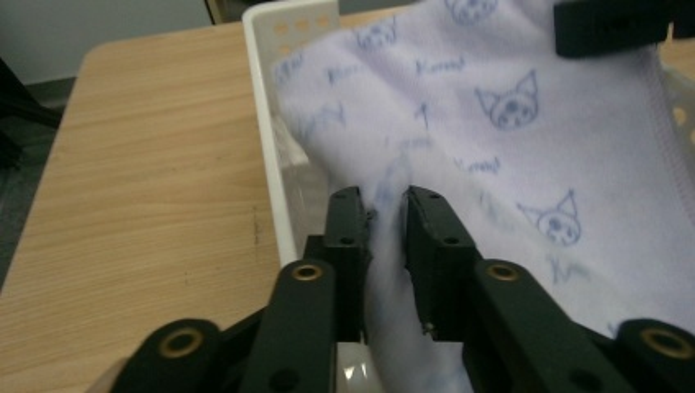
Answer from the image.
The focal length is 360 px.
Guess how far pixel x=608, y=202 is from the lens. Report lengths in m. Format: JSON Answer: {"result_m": 0.164}
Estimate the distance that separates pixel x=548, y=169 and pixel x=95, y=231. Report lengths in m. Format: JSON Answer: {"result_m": 0.269}
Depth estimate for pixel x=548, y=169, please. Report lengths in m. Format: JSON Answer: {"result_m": 0.167}
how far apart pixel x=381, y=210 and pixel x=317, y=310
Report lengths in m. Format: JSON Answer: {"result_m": 0.050}
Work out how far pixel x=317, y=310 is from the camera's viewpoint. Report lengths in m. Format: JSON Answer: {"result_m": 0.060}
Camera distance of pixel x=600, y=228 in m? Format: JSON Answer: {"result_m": 0.163}
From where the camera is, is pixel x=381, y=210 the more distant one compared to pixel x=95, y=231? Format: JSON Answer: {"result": false}
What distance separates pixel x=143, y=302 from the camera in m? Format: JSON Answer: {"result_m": 0.200}
